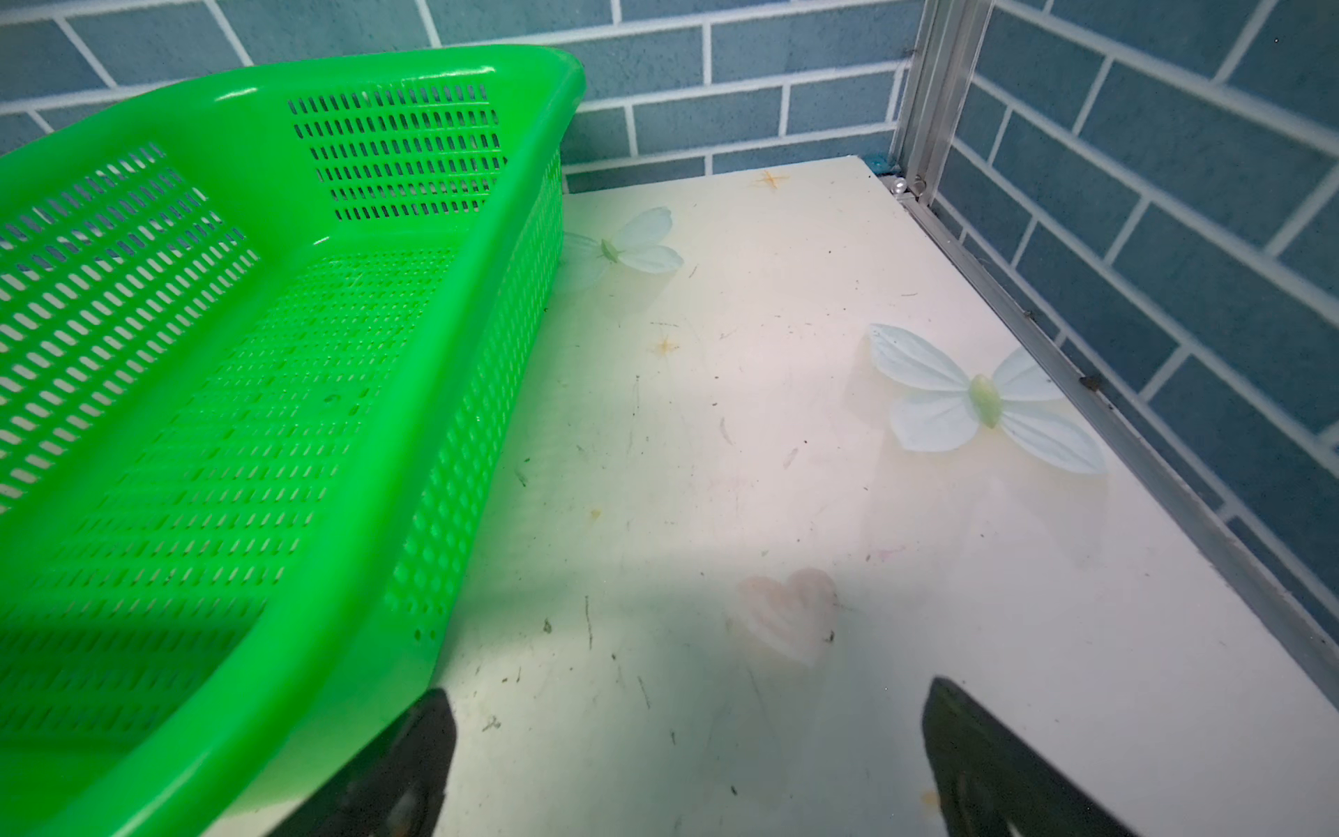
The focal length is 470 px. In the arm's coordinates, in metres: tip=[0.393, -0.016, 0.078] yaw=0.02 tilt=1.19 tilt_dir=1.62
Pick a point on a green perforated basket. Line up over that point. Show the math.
Green perforated basket: pixel (281, 242)
Spot straight below the gripper: (691, 765)
Offset right in the image: about -0.271 m
Offset up in the image: about 0.283 m
Image right, in the arm's axes = (cos(yaw), sin(yaw)) = (cos(0.02), sin(0.02)) = (1.000, 0.020)
Image up, in the arm's axes = (-sin(yaw), cos(yaw)) = (-0.020, 1.000)
Move = offset right * image right + offset up * image up = -0.271 * (1.000, 0.020) + 0.283 * (-0.020, 1.000) = (-0.277, 0.278) m
Goal = tip + move = (0.393, -0.016) + (-0.277, 0.278) = (0.116, 0.262) m
Length of the move = sqrt((-0.277)^2 + 0.278^2) = 0.392 m
Lined up to begin with (within 0.02 m)? 0.392 >= 0.02, so no
